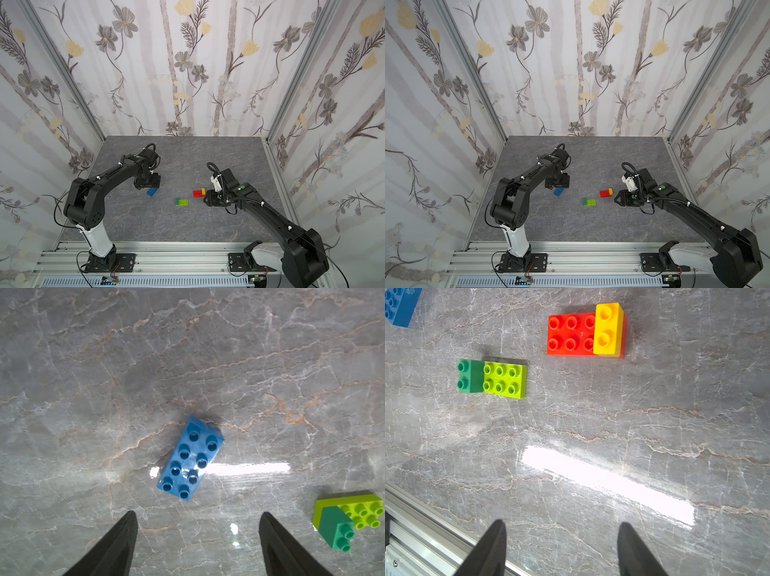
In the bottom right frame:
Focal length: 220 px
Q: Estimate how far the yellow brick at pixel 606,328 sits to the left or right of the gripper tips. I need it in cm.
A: right 3 cm
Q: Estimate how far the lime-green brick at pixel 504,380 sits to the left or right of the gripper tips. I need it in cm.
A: left 6 cm
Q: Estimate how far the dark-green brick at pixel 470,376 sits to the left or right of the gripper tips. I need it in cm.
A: left 9 cm
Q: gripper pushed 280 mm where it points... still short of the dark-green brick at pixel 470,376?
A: no
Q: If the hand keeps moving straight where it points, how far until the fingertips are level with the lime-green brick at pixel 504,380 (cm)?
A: 15 cm
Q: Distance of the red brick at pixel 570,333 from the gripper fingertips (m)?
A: 0.14 m
